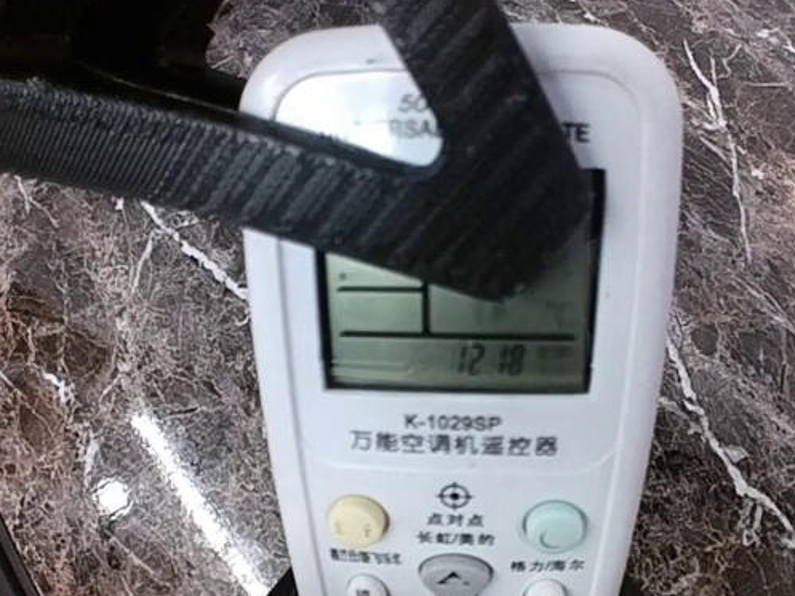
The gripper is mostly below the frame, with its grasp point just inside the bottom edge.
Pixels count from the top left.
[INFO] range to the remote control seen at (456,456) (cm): 6
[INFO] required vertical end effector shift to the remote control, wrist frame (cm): up: 4
